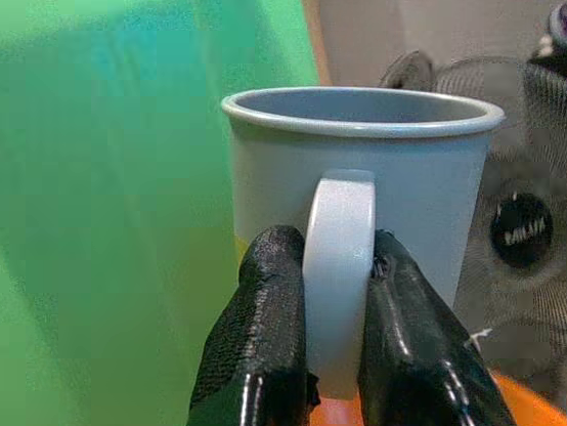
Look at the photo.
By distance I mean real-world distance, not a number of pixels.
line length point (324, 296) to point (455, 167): 5.4cm
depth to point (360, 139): 9.0cm
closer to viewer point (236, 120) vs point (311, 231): Point (311, 231)
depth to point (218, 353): 6.1cm
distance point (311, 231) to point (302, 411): 2.9cm
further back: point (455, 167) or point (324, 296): Point (455, 167)
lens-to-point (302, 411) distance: 6.2cm
